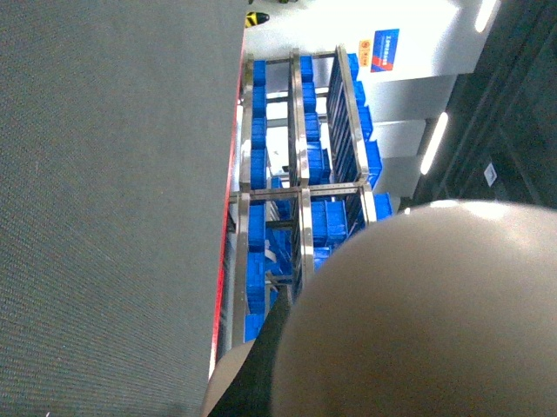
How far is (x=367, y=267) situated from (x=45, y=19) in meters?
0.266

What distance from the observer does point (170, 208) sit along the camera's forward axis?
38.6 centimetres

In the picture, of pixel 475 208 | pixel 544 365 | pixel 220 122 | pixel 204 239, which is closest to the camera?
pixel 544 365

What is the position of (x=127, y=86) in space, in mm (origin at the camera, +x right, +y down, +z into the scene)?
(-146, -120, 318)

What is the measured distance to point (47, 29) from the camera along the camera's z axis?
0.739 feet

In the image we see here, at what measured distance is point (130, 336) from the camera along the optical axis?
0.286 metres

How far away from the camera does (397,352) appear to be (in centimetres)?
6.5

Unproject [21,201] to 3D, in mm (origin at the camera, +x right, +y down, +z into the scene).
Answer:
(-148, -9, 194)

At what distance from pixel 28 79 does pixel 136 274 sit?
165 mm

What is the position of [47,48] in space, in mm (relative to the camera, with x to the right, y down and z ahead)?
(-154, -109, 224)

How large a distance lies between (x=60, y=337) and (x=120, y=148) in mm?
156

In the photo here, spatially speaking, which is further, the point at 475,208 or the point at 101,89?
the point at 101,89

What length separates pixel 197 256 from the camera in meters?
0.461

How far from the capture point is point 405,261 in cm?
7.4

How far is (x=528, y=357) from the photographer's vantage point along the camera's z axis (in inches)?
2.27

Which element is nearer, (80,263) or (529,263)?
(529,263)

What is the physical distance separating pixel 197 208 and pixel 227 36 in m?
0.470

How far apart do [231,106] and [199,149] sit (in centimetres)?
27.4

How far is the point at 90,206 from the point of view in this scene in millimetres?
250

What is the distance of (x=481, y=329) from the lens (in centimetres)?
6.1

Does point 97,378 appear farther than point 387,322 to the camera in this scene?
Yes

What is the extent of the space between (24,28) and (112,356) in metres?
0.226

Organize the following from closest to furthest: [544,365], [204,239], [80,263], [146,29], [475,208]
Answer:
[544,365] < [475,208] < [80,263] < [146,29] < [204,239]
